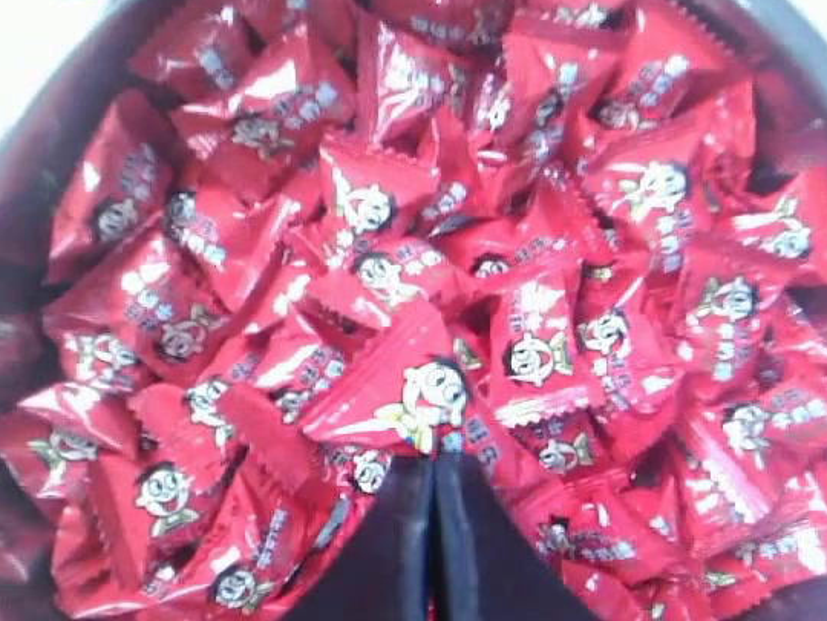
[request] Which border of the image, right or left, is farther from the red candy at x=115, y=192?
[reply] right
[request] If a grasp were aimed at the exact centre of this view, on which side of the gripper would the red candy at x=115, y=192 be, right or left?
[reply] left
